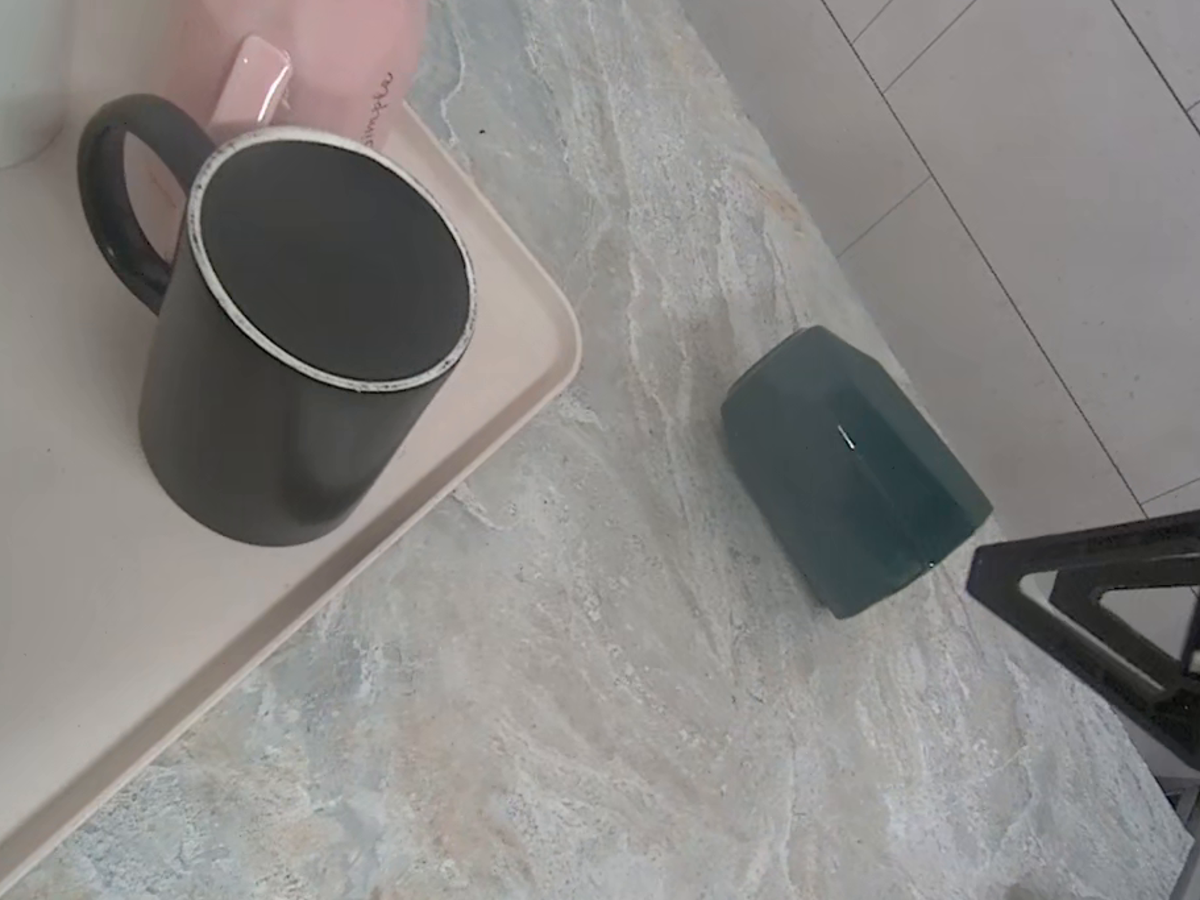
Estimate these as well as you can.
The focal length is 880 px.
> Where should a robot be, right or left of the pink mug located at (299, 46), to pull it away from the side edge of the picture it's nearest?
right
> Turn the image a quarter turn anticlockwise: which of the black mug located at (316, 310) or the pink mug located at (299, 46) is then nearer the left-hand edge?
the pink mug
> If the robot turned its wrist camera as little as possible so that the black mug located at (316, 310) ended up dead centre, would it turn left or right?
left
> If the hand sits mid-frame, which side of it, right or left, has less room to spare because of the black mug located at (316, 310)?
left
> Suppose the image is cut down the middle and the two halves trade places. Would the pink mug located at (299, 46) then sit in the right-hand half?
yes
